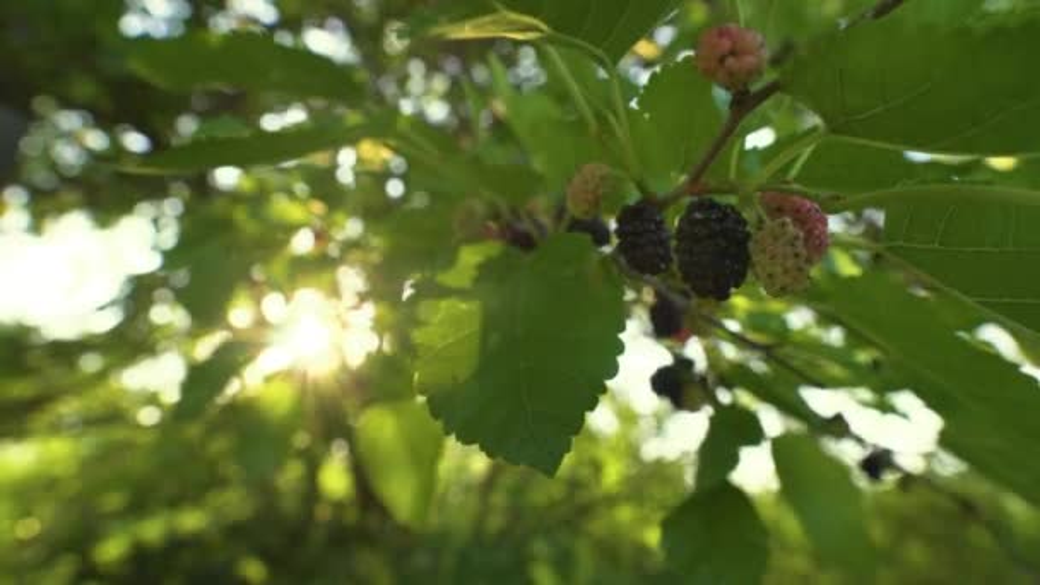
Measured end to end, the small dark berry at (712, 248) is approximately 2.0 cm.
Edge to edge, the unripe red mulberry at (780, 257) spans 1.1 cm.
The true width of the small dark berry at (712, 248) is 1.4 cm.
